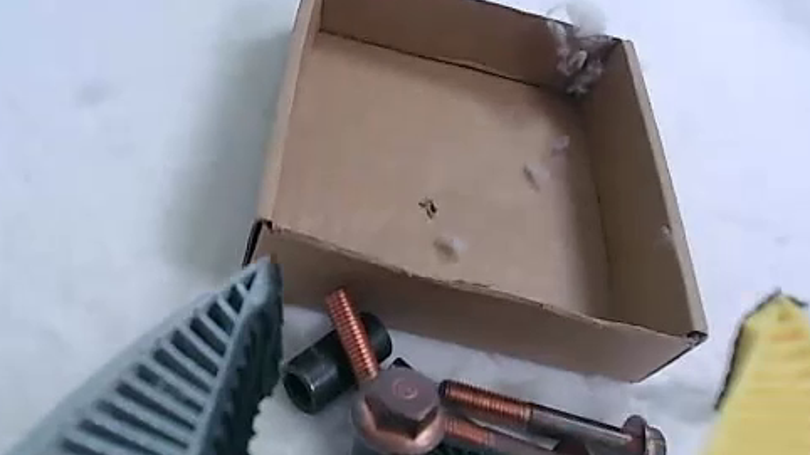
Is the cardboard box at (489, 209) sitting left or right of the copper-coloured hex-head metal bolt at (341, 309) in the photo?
right
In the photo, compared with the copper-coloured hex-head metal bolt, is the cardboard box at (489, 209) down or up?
up
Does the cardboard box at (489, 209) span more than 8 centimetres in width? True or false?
true
